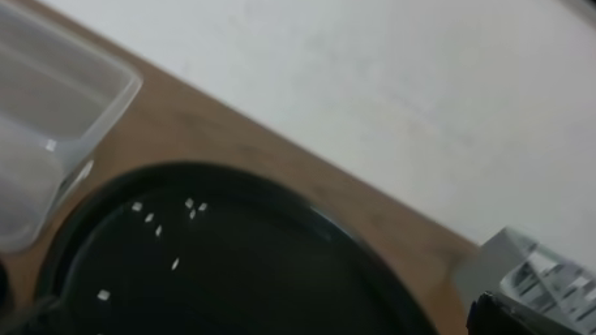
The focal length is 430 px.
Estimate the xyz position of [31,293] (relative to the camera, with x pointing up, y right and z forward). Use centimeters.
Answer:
(-7.6, -16.1, 24.4)

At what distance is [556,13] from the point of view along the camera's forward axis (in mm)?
572

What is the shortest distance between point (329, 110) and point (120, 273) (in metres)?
0.408

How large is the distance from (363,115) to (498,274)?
275mm

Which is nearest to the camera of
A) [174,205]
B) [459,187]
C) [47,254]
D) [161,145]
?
[47,254]

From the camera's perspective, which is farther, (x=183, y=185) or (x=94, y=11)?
(x=94, y=11)

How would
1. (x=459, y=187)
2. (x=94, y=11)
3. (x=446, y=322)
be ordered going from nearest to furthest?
(x=446, y=322), (x=94, y=11), (x=459, y=187)

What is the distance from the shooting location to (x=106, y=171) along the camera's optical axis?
36.7 cm

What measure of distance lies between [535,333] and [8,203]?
0.284 meters

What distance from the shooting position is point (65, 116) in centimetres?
34.6

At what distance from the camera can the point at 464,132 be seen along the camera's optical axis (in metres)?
0.650

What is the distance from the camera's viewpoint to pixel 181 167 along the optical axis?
1.304ft

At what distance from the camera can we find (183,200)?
38.6 centimetres

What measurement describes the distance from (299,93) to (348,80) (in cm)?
7.2

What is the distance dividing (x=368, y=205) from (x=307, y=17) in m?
0.277

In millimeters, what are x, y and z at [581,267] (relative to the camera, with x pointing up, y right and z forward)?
(-140, 393, 610)

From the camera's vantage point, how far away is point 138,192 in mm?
353

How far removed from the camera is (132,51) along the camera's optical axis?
1.874 ft

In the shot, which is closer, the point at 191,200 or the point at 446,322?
the point at 191,200

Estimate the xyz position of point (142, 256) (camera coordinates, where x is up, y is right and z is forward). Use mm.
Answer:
(-66, -117, 311)

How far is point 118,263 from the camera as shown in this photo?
29.3cm

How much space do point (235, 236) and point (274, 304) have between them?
0.241 feet

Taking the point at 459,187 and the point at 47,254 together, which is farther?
the point at 459,187
